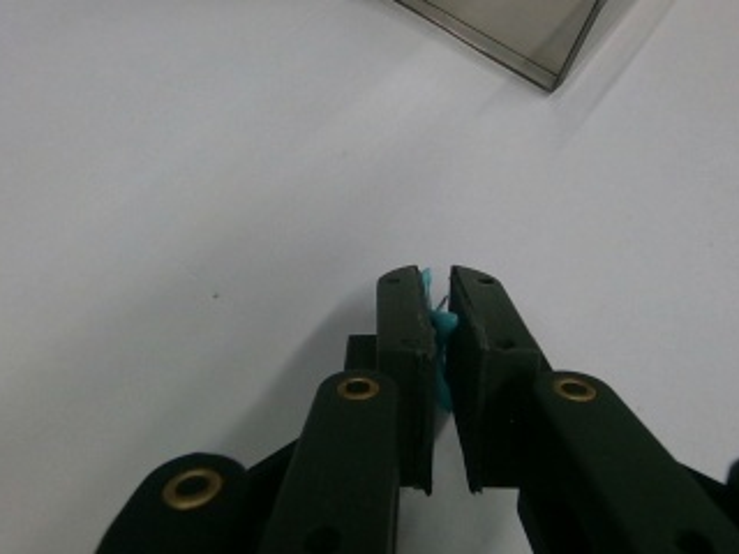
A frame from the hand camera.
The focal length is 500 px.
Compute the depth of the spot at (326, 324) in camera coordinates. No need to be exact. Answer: roughly 12 centimeters
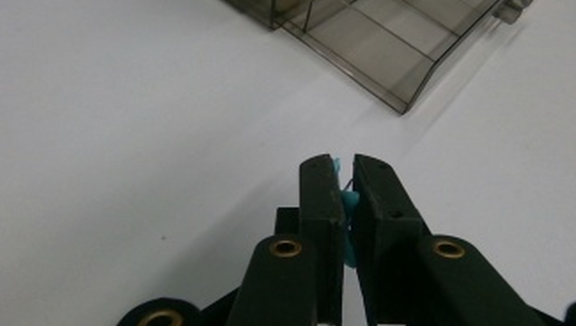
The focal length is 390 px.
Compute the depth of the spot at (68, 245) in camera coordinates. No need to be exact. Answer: roughly 13 centimeters
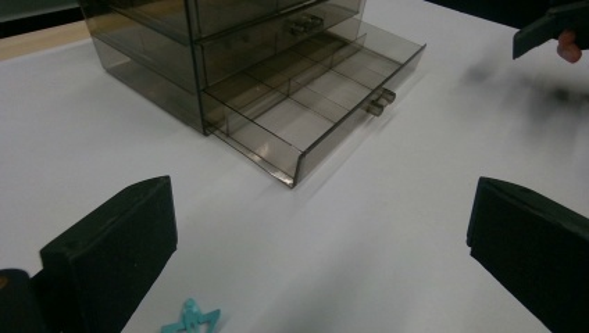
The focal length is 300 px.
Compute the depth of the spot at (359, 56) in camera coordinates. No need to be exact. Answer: roughly 34 centimeters
